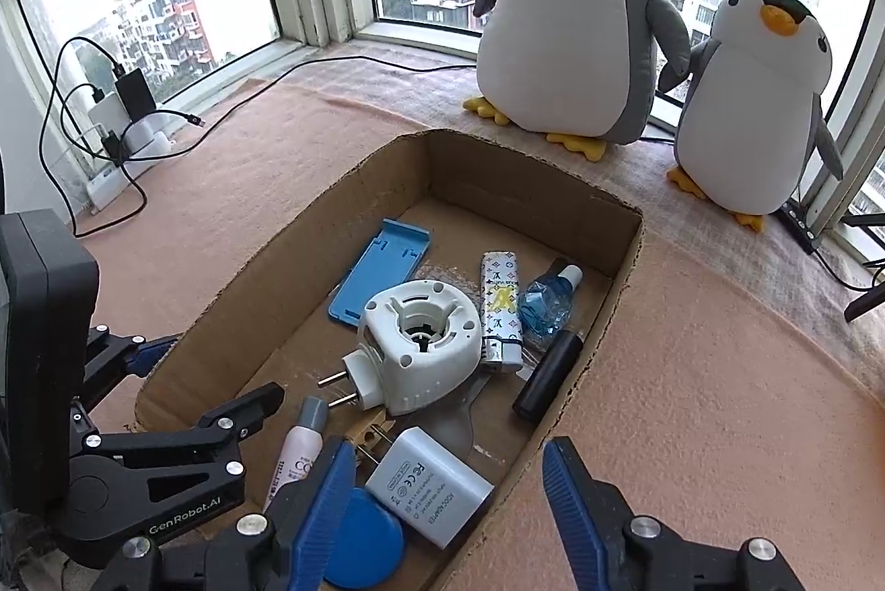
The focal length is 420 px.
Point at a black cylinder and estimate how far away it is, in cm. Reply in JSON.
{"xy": [550, 376], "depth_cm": 21.2}
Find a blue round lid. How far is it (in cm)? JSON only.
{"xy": [364, 536], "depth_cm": 17.2}
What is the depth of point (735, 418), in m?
0.213
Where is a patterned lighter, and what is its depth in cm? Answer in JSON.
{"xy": [499, 308], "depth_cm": 23.1}
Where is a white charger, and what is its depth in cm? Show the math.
Position in the image: (428, 486)
Edge pixels: (386, 454), (469, 519)
Apparent span = √((469 - 386)² + (519 - 454)²) = 105 px
Actual span ≈ 4.6 cm
Depth = focal length · actual span / apparent span = 420 · 4.6 / 105 = 18.4 cm
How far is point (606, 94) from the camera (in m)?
0.294
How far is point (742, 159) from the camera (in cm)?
25.6
